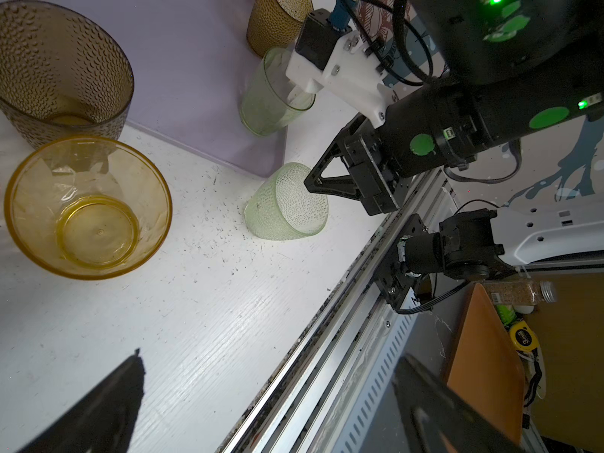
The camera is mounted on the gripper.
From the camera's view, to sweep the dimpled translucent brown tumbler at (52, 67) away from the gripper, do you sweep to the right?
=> No
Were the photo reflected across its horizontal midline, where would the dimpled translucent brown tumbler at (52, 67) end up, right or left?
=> Left
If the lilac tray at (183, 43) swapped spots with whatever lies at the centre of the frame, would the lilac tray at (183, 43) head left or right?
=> Right
